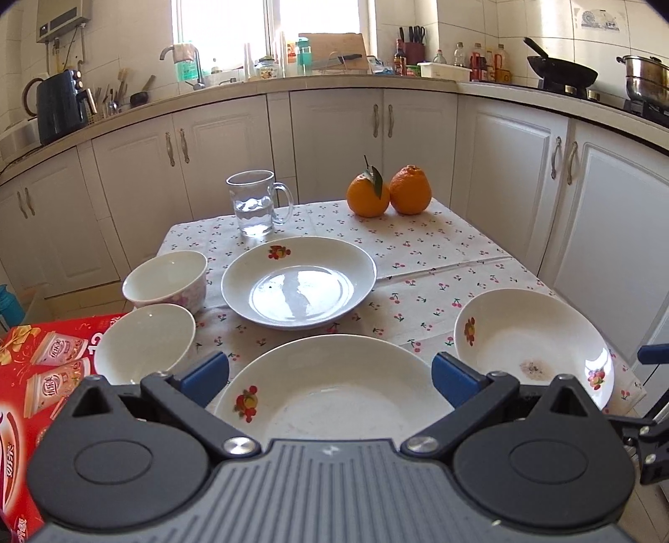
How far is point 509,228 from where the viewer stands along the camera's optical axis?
1.085 m

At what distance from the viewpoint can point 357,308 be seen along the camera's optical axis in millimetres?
353

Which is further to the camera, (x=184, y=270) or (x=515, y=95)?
(x=515, y=95)

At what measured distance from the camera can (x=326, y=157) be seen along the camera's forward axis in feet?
4.000

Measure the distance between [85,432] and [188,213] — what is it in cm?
131.0

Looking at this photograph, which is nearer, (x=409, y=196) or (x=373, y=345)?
(x=373, y=345)

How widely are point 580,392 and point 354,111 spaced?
1.284 m

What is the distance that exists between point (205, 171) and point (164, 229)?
32.0 centimetres

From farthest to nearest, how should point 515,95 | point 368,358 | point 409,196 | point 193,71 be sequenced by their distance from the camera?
point 193,71 > point 515,95 > point 409,196 > point 368,358

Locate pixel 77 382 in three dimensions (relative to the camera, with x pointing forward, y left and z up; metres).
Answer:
(0.285, 0.325, -0.130)

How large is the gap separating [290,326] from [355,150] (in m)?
1.119

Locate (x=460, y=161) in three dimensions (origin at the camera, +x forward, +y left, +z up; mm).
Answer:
(1310, -612, 568)

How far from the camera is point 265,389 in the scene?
248 mm

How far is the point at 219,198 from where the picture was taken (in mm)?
1203

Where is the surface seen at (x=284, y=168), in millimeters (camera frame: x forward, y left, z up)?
(1204, 190, 460)

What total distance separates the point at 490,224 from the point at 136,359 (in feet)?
4.370

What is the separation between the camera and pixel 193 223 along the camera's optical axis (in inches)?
22.95

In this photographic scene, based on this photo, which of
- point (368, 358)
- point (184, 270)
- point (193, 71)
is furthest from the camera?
point (193, 71)

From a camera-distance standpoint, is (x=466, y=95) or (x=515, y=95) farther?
(x=466, y=95)

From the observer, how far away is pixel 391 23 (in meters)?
1.304

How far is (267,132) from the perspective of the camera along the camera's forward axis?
1104mm

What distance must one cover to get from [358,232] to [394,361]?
0.984ft

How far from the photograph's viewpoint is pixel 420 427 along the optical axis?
0.710ft
